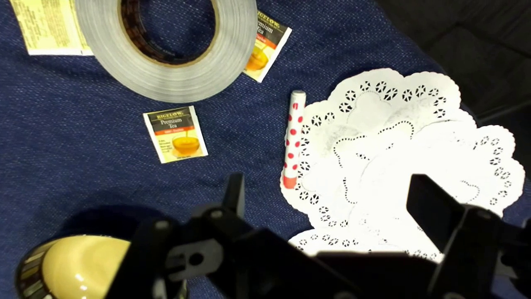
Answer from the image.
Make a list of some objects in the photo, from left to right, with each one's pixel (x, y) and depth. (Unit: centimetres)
1. gray duct tape roll: [113, 30]; 24.3 cm
2. tea bag packet: [175, 134]; 34.0 cm
3. tea bag packet: [272, 35]; 30.2 cm
4. white red-dotted marker: [298, 97]; 32.9 cm
5. white paper doily: [362, 145]; 38.0 cm

